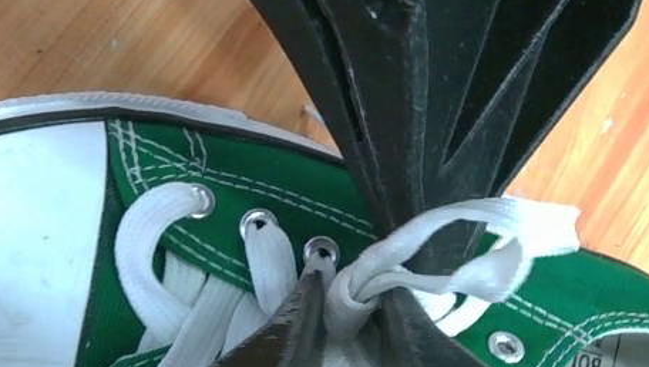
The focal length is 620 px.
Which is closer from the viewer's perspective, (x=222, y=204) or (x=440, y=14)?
(x=440, y=14)

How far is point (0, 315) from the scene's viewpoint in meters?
0.131

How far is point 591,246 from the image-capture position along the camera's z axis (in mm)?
238

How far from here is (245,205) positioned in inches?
6.02

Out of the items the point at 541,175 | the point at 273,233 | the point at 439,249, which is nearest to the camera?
the point at 439,249

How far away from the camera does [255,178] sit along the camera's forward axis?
0.520ft

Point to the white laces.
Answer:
(456, 248)

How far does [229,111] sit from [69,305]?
6.8 centimetres

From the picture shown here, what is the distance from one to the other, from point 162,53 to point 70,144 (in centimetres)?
5.3

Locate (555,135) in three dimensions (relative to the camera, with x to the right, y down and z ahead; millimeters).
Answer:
(90, -18, 236)

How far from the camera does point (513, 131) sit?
0.135 metres

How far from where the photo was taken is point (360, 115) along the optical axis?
0.117 meters

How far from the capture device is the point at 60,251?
136 mm

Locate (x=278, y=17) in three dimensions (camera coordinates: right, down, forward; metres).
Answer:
(-0.008, -0.030, 0.113)

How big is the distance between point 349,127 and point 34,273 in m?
0.075

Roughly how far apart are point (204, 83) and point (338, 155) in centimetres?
4.8

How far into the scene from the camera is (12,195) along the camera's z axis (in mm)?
136

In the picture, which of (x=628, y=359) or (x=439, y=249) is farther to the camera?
(x=628, y=359)
